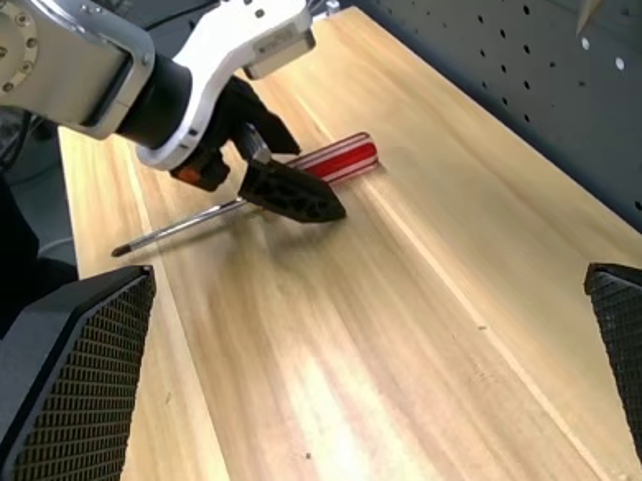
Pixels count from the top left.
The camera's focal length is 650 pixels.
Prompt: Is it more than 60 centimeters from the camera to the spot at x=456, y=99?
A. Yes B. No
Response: B.

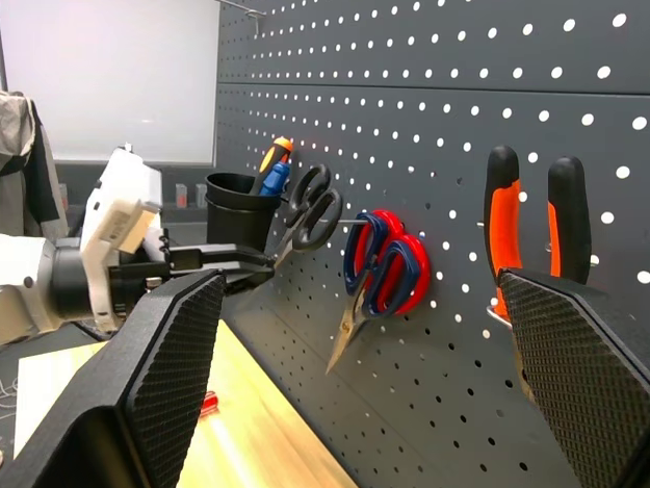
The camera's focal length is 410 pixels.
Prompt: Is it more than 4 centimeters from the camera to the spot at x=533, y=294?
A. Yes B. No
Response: A.

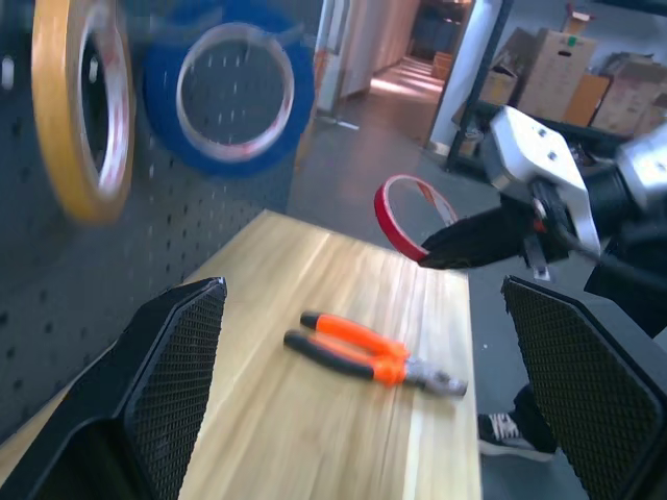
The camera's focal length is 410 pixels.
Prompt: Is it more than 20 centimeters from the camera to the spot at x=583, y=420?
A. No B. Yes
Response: A.

